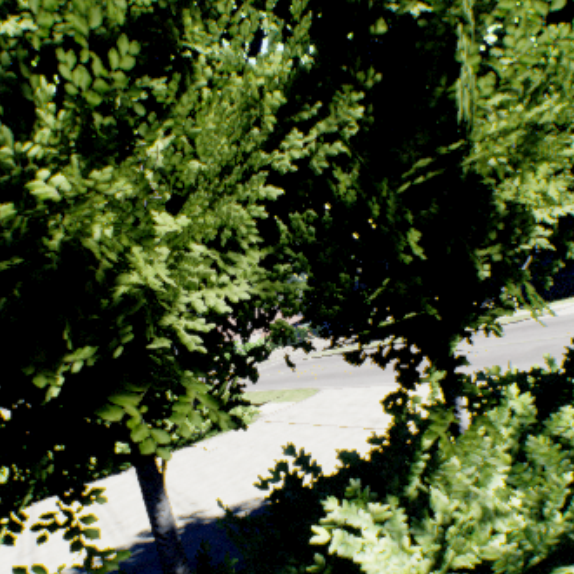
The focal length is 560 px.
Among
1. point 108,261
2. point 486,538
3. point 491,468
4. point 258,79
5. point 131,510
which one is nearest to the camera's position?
point 108,261

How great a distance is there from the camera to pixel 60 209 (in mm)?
2173

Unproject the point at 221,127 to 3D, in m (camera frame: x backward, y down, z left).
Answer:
(-2.75, -0.76, 0.33)

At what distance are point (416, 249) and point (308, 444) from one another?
364 inches

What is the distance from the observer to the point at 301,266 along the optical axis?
3.05 metres

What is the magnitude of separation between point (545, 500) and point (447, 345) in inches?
54.0

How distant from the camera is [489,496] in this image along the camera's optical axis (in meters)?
3.90

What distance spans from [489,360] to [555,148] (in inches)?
512

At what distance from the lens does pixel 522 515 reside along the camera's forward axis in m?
3.76

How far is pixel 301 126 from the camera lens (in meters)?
4.38

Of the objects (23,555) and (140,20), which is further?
(23,555)

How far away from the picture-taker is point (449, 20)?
350 cm

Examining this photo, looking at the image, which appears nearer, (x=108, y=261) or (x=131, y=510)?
(x=108, y=261)

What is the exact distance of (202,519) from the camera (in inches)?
328

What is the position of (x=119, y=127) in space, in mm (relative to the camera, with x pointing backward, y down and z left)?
(-3060, -857, 927)

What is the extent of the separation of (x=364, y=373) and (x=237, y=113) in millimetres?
19259

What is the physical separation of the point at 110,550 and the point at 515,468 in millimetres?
2653

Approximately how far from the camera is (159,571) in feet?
21.8

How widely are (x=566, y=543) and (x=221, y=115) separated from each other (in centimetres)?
340

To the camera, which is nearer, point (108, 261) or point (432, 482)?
point (108, 261)

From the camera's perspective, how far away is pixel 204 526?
7976mm

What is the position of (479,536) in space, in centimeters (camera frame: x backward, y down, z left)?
(-352, 160, -122)

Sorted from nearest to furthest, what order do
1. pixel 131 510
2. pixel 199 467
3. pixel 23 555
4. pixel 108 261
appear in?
1. pixel 108 261
2. pixel 23 555
3. pixel 131 510
4. pixel 199 467
